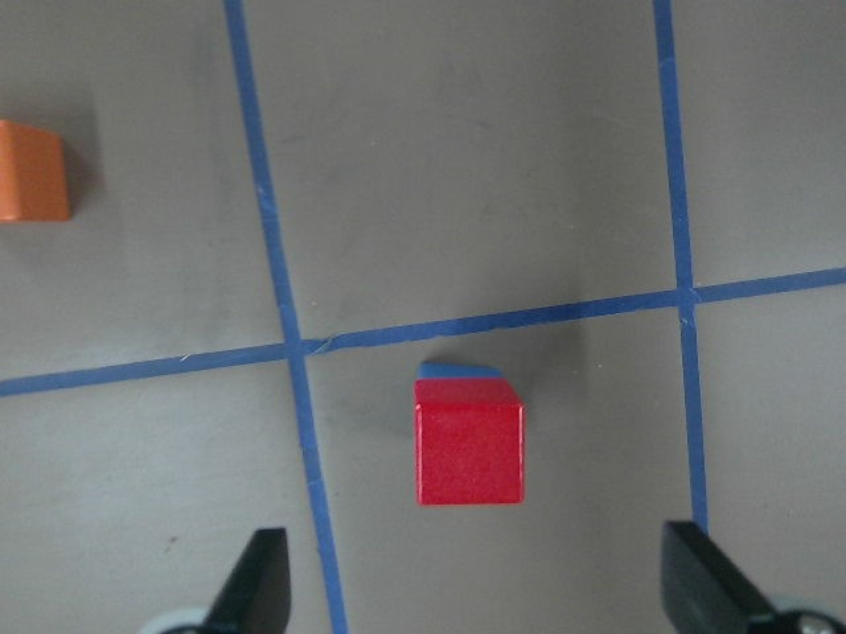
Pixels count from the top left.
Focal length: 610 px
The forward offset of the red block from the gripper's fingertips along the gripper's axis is 116 millimetres.
